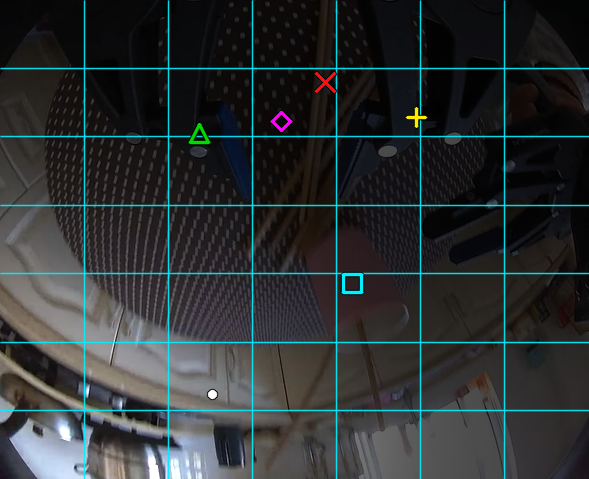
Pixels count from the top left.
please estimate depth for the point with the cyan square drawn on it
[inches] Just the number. 7.6
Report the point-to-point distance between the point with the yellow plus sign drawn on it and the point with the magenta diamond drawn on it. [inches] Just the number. 5.0
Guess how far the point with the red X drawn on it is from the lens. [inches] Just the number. 5.5
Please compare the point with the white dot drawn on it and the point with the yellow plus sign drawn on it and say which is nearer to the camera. point with the yellow plus sign drawn on it
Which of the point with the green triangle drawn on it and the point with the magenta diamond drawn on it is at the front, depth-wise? point with the green triangle drawn on it
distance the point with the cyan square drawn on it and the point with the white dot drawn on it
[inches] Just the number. 24.5
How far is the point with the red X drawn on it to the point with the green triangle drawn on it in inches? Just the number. 5.0
